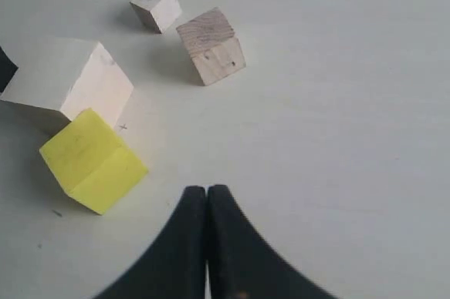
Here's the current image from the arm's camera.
If this photo were mirrored horizontally, would the yellow cube at [92, 163] appear to the right or left of the tiny wooden cube at [211, 41]?
Answer:
right
To switch this shot from landscape to portrait, suppose you rotate it a quarter turn to the right, clockwise. Would the yellow cube at [92, 163] then sit above or below the tiny wooden cube at [211, 41]?
Answer:
above
In pixel coordinates where y counts downward from the top row, which of the yellow cube at [92, 163] or the tiny wooden cube at [211, 41] has the larger y value?
Answer:
the yellow cube
